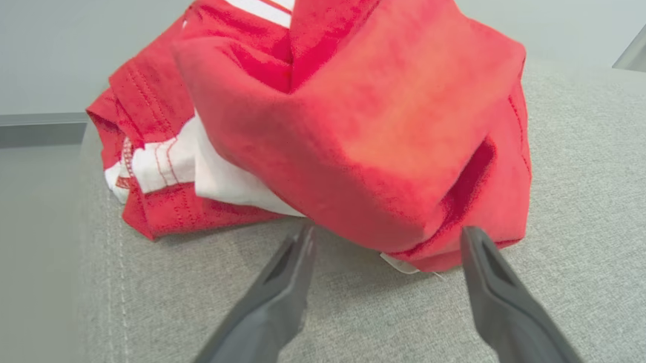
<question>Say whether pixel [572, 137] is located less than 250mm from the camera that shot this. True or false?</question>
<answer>false</answer>
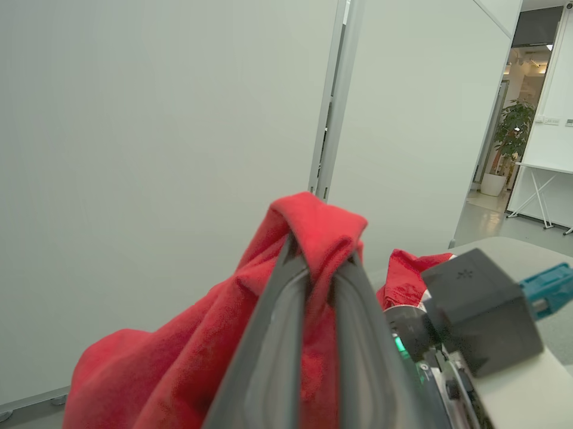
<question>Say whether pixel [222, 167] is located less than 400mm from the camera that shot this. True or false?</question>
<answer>false</answer>
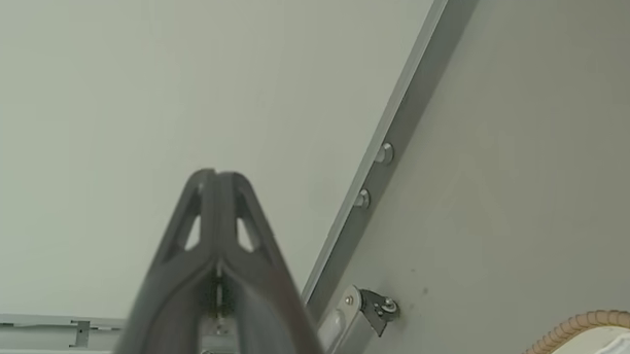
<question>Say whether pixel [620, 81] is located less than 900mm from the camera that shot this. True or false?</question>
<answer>true</answer>
